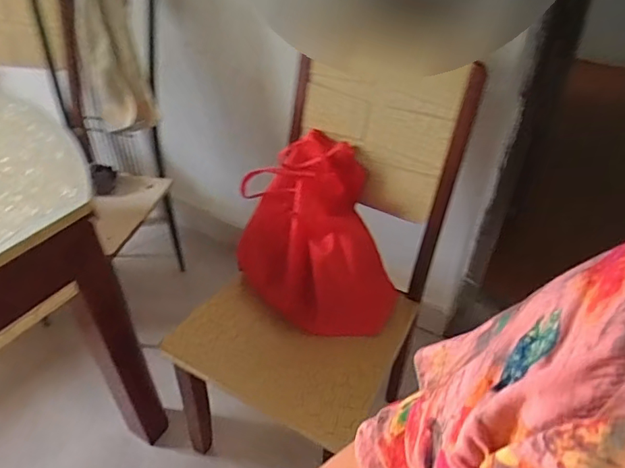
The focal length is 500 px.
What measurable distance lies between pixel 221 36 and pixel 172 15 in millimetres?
159

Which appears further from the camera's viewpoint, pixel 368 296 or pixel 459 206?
pixel 459 206

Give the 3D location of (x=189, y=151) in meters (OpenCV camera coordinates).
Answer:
(-0.453, -0.306, 1.865)

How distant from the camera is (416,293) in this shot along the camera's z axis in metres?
1.229

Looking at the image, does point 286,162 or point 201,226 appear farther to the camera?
point 201,226

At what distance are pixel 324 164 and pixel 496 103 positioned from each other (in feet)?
1.490

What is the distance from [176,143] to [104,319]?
973 mm

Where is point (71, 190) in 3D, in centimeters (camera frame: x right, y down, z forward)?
(-40.1, -7.2, 83.9)

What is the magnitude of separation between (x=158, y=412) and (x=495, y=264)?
117.6cm

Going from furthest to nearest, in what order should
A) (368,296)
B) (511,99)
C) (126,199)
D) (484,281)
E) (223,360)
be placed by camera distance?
(484,281) → (126,199) → (511,99) → (368,296) → (223,360)

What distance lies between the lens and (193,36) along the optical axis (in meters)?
1.419

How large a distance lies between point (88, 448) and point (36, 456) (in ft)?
0.389

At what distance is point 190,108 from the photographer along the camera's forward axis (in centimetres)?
169.3

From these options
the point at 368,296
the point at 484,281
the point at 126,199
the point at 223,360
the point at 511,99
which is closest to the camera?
the point at 223,360

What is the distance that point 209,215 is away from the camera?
179.9cm

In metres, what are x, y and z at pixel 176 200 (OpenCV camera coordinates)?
(-0.484, -0.119, 1.794)

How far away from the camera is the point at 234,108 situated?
5.491 feet

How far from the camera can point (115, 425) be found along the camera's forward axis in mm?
1284

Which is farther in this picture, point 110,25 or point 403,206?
point 110,25

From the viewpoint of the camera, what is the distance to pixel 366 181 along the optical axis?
3.455 feet

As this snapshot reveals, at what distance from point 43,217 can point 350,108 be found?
62.8 cm

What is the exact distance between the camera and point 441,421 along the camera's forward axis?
284mm

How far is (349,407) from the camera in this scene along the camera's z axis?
89.6 cm
